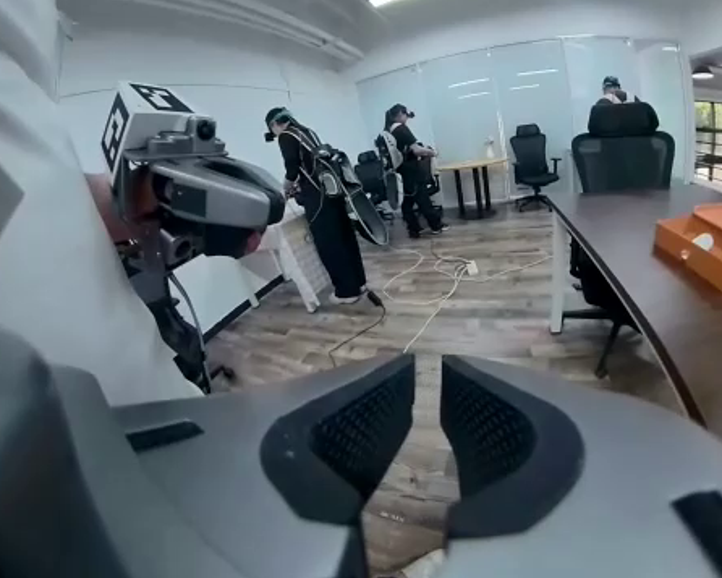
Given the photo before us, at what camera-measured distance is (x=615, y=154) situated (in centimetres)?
62.7

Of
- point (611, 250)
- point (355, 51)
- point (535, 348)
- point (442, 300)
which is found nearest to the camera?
point (611, 250)

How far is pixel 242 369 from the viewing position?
1.79 meters

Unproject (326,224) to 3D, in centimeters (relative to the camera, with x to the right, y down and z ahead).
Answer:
(-24.4, -42.9, 164.0)

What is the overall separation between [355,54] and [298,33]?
1161 mm

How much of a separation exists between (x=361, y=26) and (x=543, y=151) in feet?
11.57

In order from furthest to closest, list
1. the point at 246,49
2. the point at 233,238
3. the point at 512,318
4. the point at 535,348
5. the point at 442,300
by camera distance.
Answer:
the point at 246,49 → the point at 442,300 → the point at 512,318 → the point at 535,348 → the point at 233,238

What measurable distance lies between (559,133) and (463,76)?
164.3 centimetres

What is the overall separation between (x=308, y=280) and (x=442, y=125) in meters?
3.02

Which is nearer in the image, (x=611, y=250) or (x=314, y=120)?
(x=611, y=250)

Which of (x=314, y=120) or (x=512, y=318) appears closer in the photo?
(x=512, y=318)

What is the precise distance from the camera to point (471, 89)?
98.63 inches

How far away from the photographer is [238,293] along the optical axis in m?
2.48

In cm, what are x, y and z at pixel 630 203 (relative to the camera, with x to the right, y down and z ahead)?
(96.3, -27.0, 51.2)

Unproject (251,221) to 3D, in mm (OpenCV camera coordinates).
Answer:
(-78, -45, 167)

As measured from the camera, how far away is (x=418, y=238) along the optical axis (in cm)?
282.8

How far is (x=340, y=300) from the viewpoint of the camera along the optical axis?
208.7cm

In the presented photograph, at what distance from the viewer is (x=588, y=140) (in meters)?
0.69

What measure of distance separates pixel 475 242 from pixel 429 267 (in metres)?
0.65

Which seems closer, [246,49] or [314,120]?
[246,49]

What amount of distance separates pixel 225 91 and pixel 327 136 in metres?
1.54

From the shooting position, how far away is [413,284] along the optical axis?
2036 mm

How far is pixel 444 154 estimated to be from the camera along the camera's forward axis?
3.20 m
